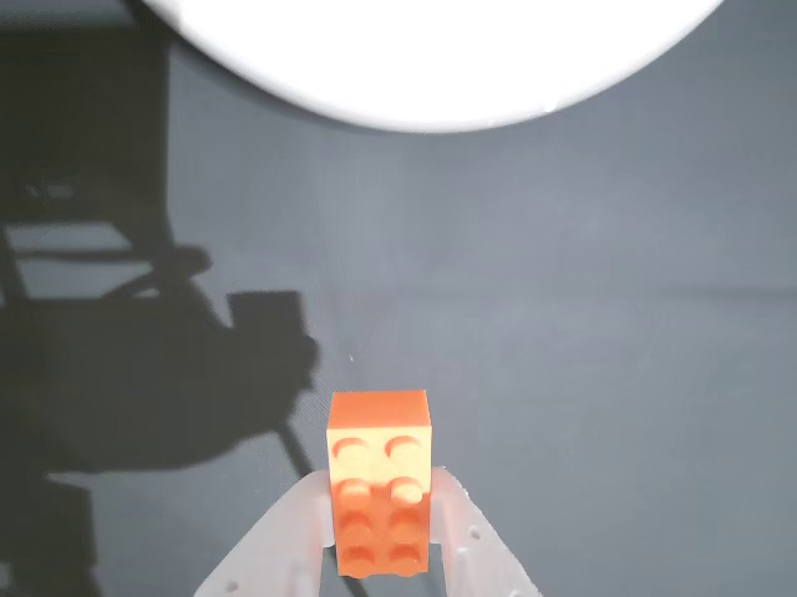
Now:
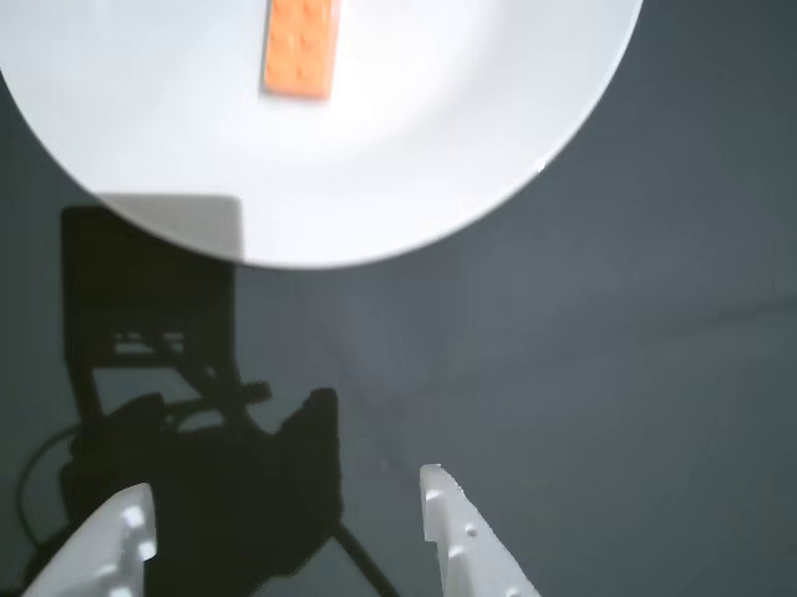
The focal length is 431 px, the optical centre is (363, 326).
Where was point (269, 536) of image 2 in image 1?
[217, 421]
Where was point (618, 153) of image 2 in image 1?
[651, 140]
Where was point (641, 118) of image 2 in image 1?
[682, 113]
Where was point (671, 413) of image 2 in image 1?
[611, 392]
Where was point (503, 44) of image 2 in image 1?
out of view
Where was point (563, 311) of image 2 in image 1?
[553, 278]
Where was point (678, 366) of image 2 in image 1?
[631, 353]
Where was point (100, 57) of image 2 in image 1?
out of view
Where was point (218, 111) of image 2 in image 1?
out of view
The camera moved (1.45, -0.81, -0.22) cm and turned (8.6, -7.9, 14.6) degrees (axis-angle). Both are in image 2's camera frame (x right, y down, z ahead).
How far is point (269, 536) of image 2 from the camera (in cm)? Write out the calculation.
Same point in image 1: (217, 421)
Lens distortion: small
With the camera's turn undone = (217, 421) rotated by (-8.6, 7.9, -14.6) degrees = (312, 514)
Shift in x = 312 - 269 = 43 px
Pixels from centre = 312 - 363 = -51 px
Depth = (focal length * move right - pixels from centre * move ahead) / shift = (431 * 1.45 - (-51) * (-0.22)) / 43 = (624.95 - 11.22) / 43 = 613.73 / 43 = 14.3 cm
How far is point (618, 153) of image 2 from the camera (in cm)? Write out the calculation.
Same point in image 1: (651, 140)
Lens distortion: small
With the camera's turn undone = (651, 140) rotated by (-8.6, 7.9, -14.6) degrees = (669, 124)
Shift in x = 669 - 618 = 51 px
Pixels from centre = 669 - 363 = 306 px
Depth = (focal length * move right - pixels from centre * move ahead) / shift = (431 * 1.45 - 306 * (-0.22)) / 51 = (624.95 - (-67.32)) / 51 = 692.27 / 51 = 13.6 cm
